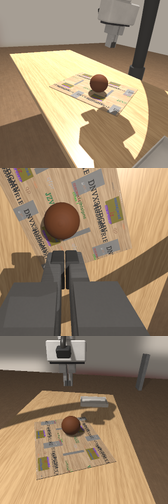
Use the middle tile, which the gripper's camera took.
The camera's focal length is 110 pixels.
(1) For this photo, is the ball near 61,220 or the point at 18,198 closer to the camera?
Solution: Looks like the ball near 61,220.
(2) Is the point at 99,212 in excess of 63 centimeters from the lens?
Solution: No
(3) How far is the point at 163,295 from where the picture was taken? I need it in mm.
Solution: About 1237 millimeters.
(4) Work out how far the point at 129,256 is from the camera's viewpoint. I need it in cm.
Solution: 31.3 centimeters or so.
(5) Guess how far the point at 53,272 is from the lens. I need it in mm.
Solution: That's 69 millimeters.
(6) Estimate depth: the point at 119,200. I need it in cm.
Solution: Depth: 25.9 centimeters.
